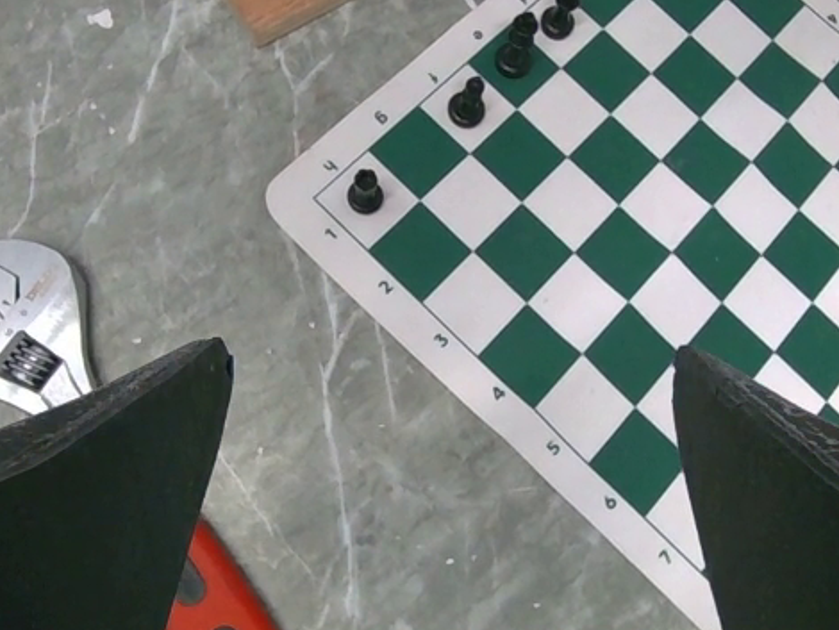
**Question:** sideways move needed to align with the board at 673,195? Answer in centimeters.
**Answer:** 10.8cm to the right or so.

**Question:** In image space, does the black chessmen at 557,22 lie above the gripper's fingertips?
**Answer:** Yes.

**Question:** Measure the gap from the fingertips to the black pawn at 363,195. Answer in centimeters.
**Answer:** Distance is 23.2cm.

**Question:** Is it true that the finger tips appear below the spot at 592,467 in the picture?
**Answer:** No.

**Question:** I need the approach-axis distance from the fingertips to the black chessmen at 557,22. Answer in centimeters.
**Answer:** 29.0cm or so.

